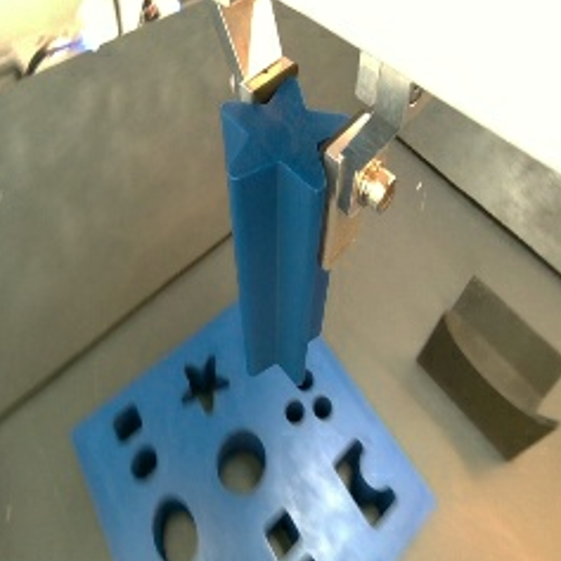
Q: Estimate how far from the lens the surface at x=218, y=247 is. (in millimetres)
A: 498 mm.
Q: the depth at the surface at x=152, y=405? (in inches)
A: 13.5 in.
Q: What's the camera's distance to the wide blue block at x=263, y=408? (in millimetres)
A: 349 mm.
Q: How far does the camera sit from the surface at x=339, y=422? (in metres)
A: 0.347 m.
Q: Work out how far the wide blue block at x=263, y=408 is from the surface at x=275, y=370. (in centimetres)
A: 3.2 cm.
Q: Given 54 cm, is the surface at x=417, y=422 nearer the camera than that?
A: Yes.
